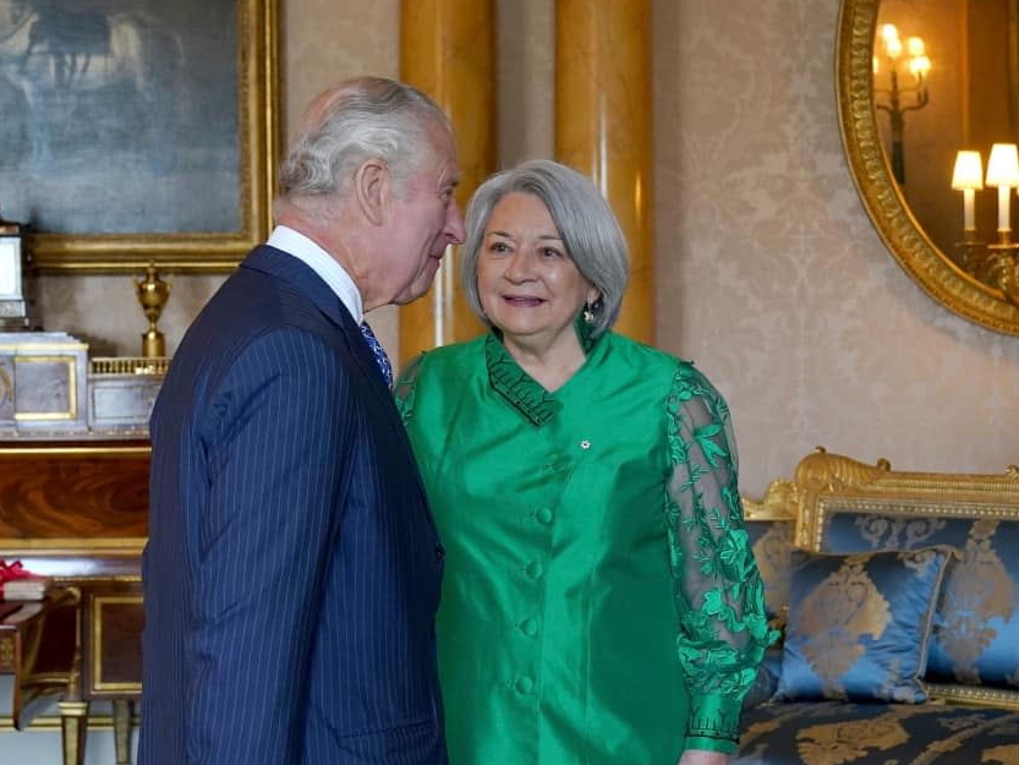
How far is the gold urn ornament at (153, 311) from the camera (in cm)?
581.6
